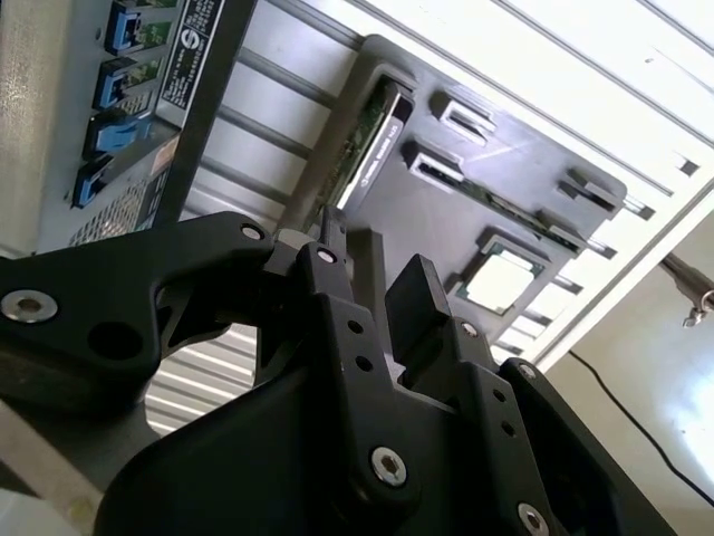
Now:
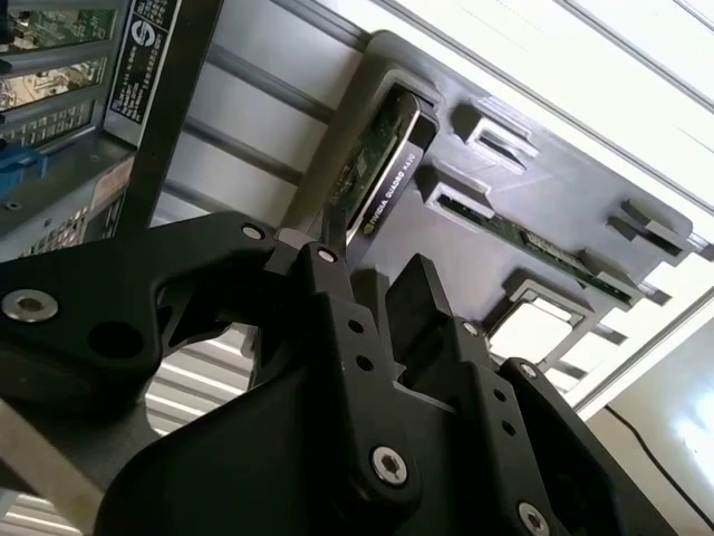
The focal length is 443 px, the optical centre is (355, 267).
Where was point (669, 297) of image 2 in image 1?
[615, 252]
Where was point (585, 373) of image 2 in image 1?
[550, 321]
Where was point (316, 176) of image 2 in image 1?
[322, 151]
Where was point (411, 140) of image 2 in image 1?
[394, 115]
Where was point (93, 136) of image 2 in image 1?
[148, 120]
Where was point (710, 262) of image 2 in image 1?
[645, 221]
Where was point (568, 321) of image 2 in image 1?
[530, 270]
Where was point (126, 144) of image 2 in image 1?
[173, 126]
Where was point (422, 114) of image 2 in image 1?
[402, 96]
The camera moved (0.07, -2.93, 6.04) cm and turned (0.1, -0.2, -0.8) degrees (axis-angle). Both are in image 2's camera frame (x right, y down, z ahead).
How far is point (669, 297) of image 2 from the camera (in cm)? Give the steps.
Same point in image 1: (615, 252)
Lens distortion: small
Corrected for the turn = (615, 252) rotated by (-0.1, 0.2, 0.8) degrees = (617, 256)
Shift in x = 617 - 669 = -52 px
Pixels from centre = 617 - 355 = 262 px
Depth = (focal length · move right - pixels from centre · move ahead) / shift = (443 · 0.07 - 262 · 6.04) / (-52) = (31.01 - 1582.48) / (-52) = -1551.47 / (-52) = 29.8 cm
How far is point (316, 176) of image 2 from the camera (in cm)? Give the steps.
Same point in image 1: (322, 151)
Lens distortion: small
Corrected for the turn = (322, 151) rotated by (-0.1, 0.2, 0.8) degrees = (325, 151)
Shift in y = 151 - 176 = -25 px
Pixels from centre = 151 - 267 = -116 px
Depth = (focal length · move down - pixels from centre · move ahead) / shift = (443 · (-2.93) - (-116) · 6.04) / (-25) = (-1297.99 - (-700.64)) / (-25) = -597.35 / (-25) = 23.9 cm
